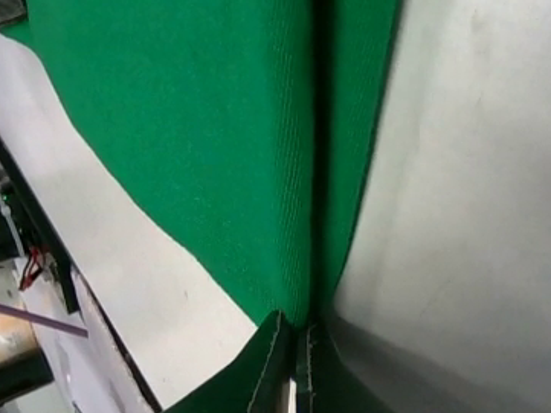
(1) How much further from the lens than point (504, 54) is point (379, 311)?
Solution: Depth-wise, point (379, 311) exceeds point (504, 54) by 1.7 inches.
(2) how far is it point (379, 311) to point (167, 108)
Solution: The Euclidean distance from point (379, 311) to point (167, 108) measures 3.3 inches.
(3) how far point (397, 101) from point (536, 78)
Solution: The 3D distance between point (397, 101) and point (536, 78) comes to 1.0 inches.
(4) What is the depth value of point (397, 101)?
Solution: Along the camera's viewing axis, point (397, 101) is 3.9 inches out.
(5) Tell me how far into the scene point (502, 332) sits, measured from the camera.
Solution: Point (502, 332) appears at a camera distance of 3.7 inches.
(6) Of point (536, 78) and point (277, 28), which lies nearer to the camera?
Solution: Between point (536, 78) and point (277, 28), the lens is nearest to point (536, 78).
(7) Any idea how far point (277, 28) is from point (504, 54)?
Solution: The estimated distance from point (504, 54) to point (277, 28) is 1.6 inches.
